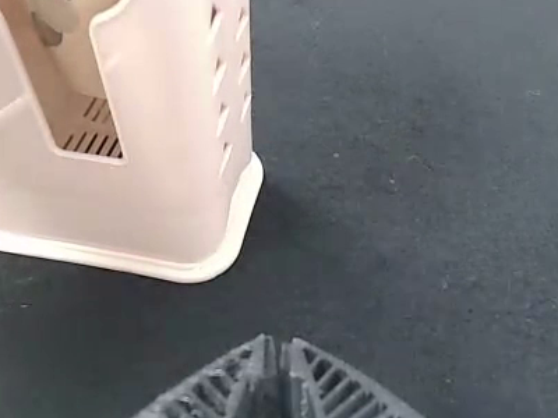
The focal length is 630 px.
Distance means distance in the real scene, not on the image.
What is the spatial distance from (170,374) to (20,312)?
0.187 ft

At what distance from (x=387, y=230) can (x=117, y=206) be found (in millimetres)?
95

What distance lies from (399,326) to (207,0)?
117 millimetres

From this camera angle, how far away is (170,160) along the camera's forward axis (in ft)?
0.641

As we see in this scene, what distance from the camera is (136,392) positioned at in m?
0.197

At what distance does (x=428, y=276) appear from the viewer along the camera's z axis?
0.718ft

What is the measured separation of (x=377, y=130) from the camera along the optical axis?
0.263 meters

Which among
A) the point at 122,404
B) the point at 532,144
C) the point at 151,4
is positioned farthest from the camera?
the point at 532,144

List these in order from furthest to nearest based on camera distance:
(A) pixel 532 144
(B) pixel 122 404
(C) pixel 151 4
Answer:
(A) pixel 532 144, (B) pixel 122 404, (C) pixel 151 4

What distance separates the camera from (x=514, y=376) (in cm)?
19.5

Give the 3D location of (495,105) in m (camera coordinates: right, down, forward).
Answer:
(0.093, -0.045, 0.271)

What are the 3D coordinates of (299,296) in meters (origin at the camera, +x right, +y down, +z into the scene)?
(0.007, 0.030, 0.215)

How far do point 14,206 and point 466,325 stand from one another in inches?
6.26

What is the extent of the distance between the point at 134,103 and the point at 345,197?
94 mm

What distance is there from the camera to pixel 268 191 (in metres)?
0.244

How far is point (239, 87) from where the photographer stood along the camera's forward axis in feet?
0.681

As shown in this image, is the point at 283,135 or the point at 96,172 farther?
the point at 283,135

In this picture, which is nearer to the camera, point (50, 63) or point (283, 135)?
point (50, 63)

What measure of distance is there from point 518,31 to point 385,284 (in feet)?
0.520

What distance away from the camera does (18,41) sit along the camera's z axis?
17.2 centimetres

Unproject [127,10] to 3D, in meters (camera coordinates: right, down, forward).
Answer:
(-0.035, -0.046, 0.154)

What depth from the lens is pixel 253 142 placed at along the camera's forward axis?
0.854 feet

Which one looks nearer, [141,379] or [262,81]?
[141,379]
